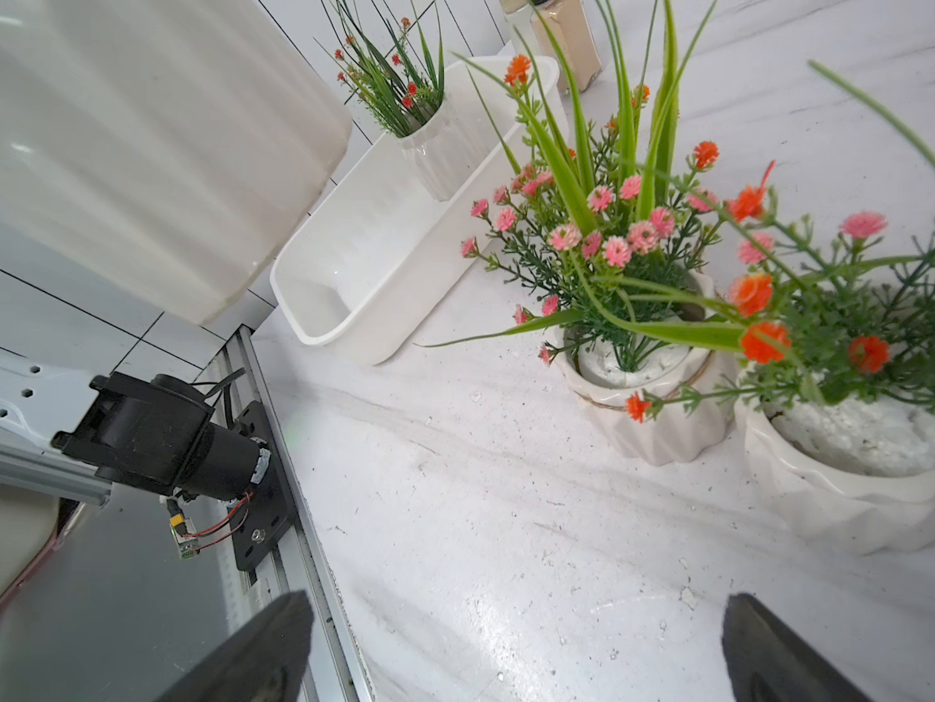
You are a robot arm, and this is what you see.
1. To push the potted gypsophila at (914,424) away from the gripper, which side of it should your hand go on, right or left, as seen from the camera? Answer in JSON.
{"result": "left"}
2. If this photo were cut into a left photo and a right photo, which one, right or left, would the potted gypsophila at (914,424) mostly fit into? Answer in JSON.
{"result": "right"}
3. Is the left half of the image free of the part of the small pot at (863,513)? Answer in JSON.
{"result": "yes"}
